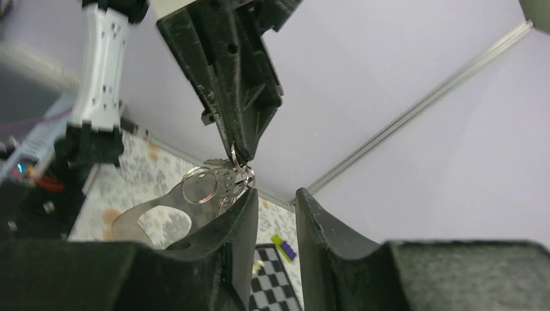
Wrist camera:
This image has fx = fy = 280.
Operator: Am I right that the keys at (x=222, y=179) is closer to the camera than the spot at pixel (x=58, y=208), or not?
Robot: yep
